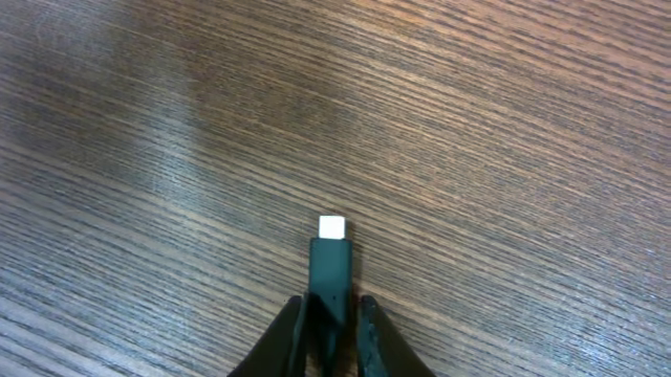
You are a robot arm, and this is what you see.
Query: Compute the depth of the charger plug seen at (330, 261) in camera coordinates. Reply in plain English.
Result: Its depth is about 95 mm.
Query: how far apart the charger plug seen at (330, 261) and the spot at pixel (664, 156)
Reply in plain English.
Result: That's roughly 103 mm.
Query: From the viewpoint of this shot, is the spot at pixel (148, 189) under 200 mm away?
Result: yes
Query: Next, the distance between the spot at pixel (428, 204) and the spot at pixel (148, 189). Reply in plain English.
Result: Approximately 86 mm.
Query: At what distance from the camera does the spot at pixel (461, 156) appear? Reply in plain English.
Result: Approximately 102 mm.
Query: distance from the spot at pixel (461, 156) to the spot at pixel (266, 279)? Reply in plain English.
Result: Roughly 69 mm.
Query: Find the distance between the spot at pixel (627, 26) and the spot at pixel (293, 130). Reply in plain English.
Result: Just about 109 mm.
